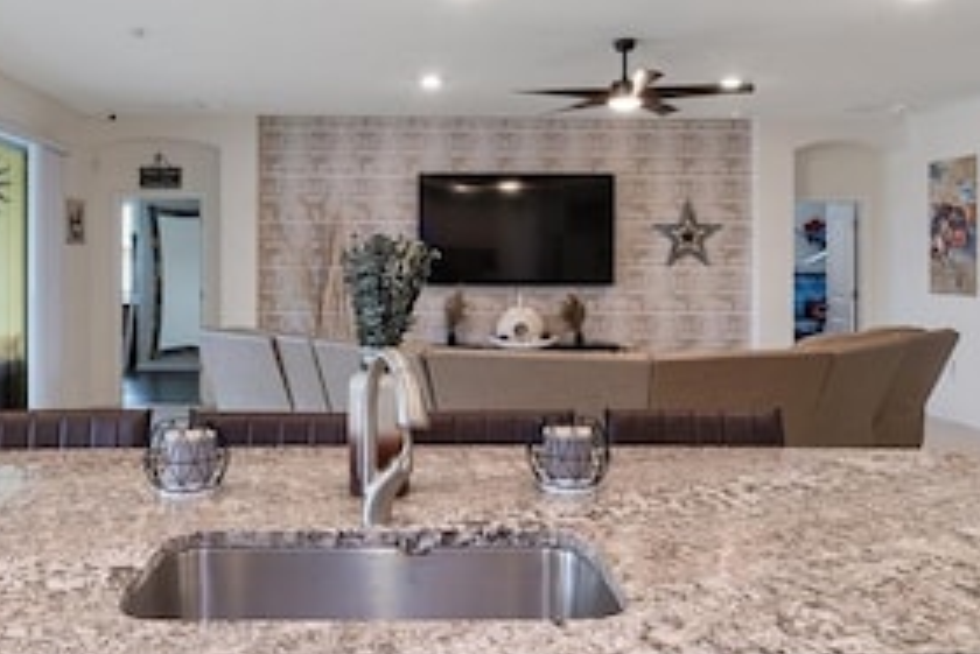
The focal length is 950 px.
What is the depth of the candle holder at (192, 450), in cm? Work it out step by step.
Endpoints: (144, 455), (230, 455)
Actual size ≈ 15.7 cm
Size in pixels = 230 − 144 = 86 px
Distance = focal length × actual size / size in pixels = 950 × 15.7 / 86 = 173.4 cm
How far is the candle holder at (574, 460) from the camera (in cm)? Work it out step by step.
Endpoints: (527, 455), (611, 455)
Actual size ≈ 15.0 cm
Size in pixels = 611 − 527 = 84 px
Distance = focal length × actual size / size in pixels = 950 × 15.0 / 84 = 169.6 cm
